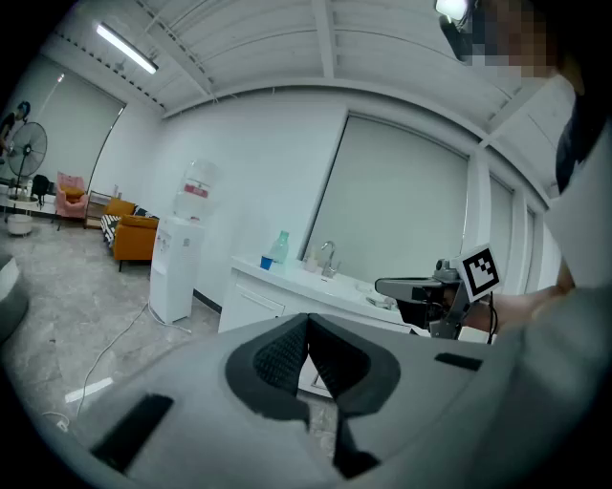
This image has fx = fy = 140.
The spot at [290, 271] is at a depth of 90.8 cm.
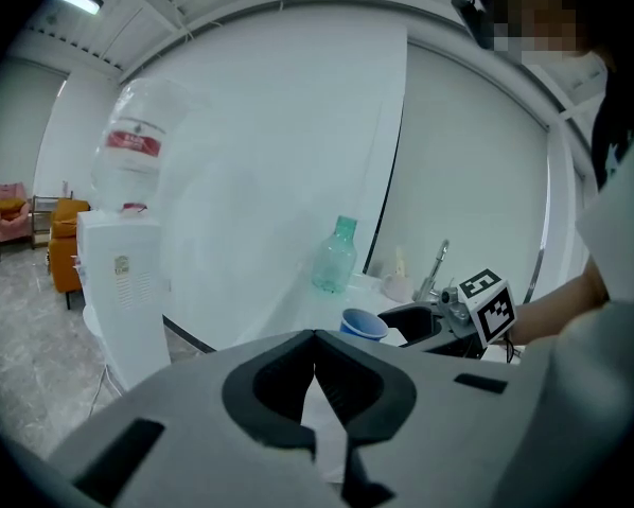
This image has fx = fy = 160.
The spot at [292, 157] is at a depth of 61.4 cm.
